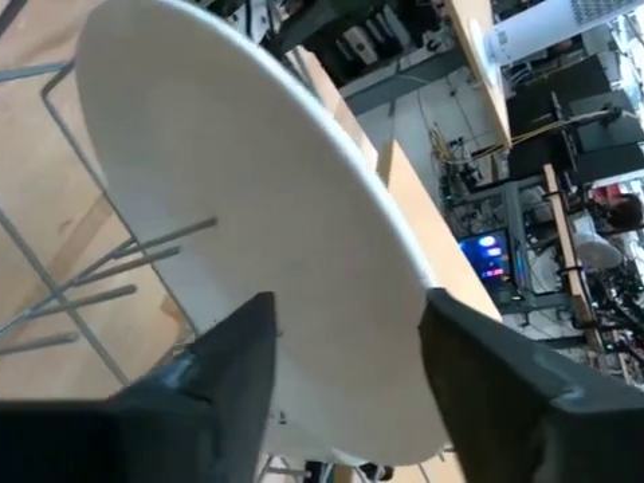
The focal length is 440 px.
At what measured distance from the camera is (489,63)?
2100 mm

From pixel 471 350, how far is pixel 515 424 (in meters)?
0.015

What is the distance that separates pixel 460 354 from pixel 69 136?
316 millimetres

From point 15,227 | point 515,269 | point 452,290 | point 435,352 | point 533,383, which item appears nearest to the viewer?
point 533,383

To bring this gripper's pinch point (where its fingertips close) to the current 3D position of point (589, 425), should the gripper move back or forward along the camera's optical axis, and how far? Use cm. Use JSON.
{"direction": "back", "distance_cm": 5.6}

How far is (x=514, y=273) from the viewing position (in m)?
3.311

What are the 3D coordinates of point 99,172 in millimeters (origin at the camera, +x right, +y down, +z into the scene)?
(-170, -53, 322)

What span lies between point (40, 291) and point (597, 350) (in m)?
4.050

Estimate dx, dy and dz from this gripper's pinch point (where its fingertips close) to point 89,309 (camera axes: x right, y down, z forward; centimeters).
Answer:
(-16.6, 2.9, 18.4)

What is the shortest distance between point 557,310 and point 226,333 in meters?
3.928

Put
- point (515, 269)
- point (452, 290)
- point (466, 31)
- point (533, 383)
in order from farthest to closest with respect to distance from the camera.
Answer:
point (515, 269)
point (466, 31)
point (452, 290)
point (533, 383)

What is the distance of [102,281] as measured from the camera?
0.307 meters

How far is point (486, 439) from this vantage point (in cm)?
7.7

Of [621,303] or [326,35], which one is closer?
[326,35]

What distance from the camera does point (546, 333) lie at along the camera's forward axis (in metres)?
3.707

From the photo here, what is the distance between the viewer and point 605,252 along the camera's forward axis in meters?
3.408

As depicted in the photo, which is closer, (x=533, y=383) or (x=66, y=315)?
(x=533, y=383)

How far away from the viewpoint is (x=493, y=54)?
82.03 inches

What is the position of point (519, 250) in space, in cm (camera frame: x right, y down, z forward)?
(150.3, 6.6, 340.3)

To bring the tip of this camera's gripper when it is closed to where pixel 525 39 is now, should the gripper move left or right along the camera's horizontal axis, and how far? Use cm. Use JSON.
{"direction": "right", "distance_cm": 90.2}

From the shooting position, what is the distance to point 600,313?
3505 mm

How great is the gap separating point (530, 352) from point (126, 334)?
30.2 centimetres

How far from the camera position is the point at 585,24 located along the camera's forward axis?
1.871 m

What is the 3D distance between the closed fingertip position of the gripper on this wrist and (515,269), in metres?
3.527

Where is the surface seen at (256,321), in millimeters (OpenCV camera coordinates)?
(-14, 16, 90)

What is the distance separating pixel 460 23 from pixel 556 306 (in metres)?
2.373
